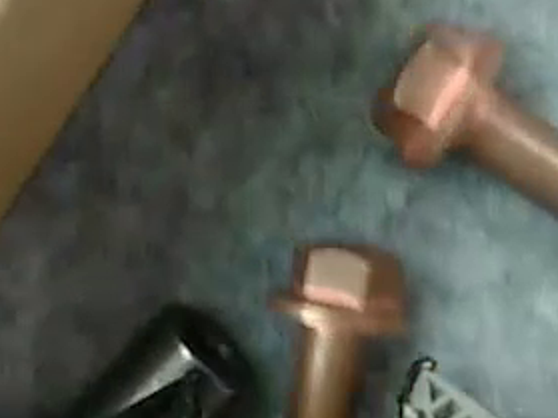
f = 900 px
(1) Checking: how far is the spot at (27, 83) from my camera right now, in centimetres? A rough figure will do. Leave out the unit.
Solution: 10
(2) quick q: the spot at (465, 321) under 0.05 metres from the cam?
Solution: No
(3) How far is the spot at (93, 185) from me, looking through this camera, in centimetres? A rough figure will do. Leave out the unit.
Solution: 13
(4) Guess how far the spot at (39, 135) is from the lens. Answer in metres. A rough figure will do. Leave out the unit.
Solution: 0.12
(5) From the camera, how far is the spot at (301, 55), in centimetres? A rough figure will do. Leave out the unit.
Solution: 13
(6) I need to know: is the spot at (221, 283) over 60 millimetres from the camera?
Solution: Yes
